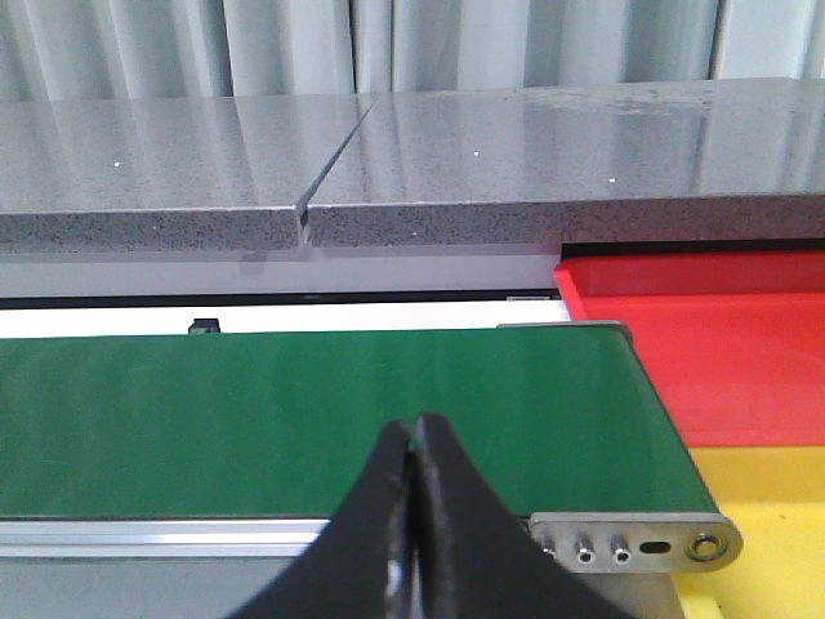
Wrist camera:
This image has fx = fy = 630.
Query: left or right of the gripper, the red tray at column 704, row 339?
Result: Right.
Query: how far in front of the tool tip is the red tray at column 704, row 339, along the approach
In cm, please.
Result: 35.1 cm.
